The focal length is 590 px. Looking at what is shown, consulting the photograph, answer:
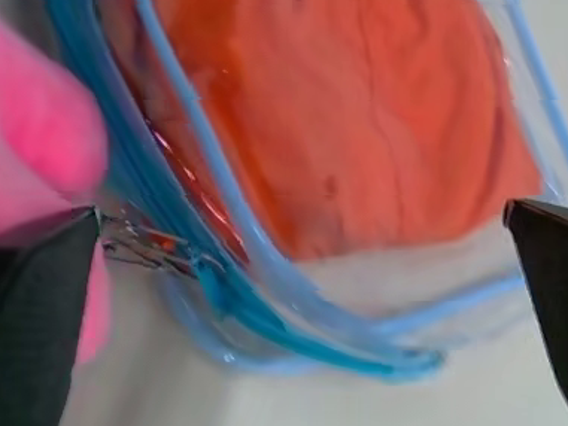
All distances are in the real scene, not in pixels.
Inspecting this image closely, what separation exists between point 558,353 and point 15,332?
74 millimetres

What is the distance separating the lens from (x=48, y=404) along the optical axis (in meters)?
0.078

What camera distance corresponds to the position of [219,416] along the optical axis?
132 millimetres

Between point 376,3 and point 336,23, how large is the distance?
0.024 m

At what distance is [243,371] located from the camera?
138 mm

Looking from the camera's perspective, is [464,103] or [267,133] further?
[464,103]

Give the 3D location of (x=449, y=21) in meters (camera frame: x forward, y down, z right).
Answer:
(0.208, -0.069, 0.060)

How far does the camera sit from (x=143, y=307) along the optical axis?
128 millimetres

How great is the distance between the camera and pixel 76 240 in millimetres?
89

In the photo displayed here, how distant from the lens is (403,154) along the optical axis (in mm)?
172

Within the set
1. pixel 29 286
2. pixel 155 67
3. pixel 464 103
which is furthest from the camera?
pixel 464 103

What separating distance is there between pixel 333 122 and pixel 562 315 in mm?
84

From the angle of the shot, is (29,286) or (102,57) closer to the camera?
(29,286)

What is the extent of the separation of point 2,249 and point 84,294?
0.022 metres

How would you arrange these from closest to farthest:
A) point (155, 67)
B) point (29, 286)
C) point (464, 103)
1. point (29, 286)
2. point (155, 67)
3. point (464, 103)

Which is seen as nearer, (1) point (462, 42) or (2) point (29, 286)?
(2) point (29, 286)

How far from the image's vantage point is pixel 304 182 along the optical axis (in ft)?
0.470

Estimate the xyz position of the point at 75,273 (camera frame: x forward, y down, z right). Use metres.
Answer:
(0.088, 0.009, -0.031)

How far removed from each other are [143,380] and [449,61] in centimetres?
14.5

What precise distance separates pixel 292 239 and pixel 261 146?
2.3 centimetres

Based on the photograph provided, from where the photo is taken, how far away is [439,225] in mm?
176

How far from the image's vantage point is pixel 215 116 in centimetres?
13.0

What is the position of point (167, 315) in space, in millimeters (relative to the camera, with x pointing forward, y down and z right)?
(131, 22, -25)
